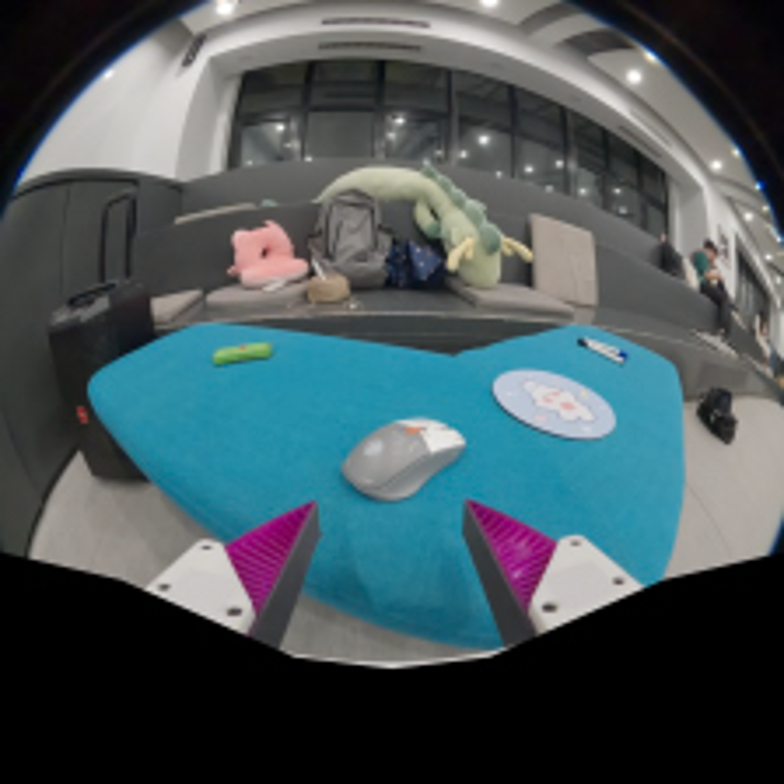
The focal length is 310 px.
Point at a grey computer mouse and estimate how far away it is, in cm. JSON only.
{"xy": [397, 460], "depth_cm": 25.2}
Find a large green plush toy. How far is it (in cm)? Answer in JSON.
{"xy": [474, 246], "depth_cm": 105.5}
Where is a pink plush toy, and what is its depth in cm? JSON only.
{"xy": [264, 257], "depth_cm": 115.7}
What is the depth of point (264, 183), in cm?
146.4
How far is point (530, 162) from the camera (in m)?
2.257
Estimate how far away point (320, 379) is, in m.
0.457
